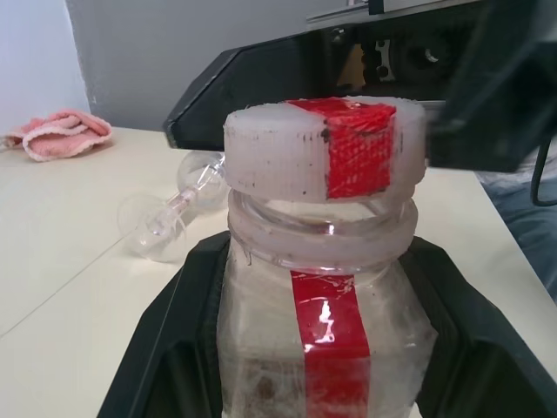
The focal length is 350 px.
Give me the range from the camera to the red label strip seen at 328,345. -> roughly 2.2 in
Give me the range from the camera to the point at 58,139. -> roughly 20.8 in
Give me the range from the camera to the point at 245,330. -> roughly 2.4 in
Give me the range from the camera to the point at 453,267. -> roughly 2.8 in
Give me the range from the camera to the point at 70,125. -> roughly 21.6 in
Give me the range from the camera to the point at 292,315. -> roughly 2.4 in
